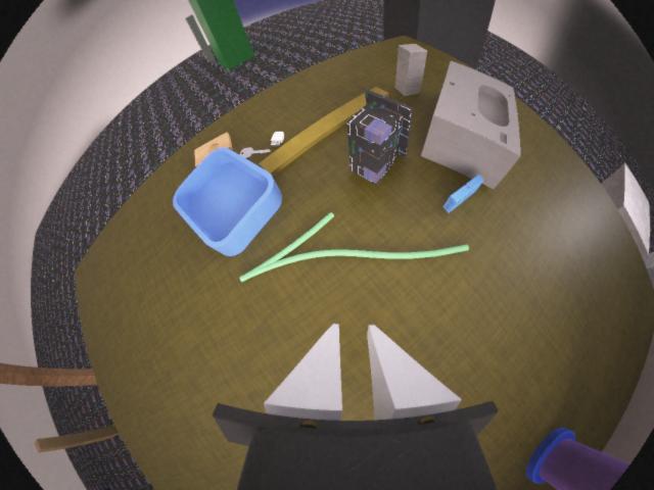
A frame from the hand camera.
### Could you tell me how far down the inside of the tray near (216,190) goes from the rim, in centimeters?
3 centimeters.

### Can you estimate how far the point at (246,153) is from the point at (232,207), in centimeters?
10 centimeters.

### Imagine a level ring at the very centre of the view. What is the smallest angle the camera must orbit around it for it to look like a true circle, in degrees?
20°.

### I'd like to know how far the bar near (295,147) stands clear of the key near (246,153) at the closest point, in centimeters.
1 centimeter.

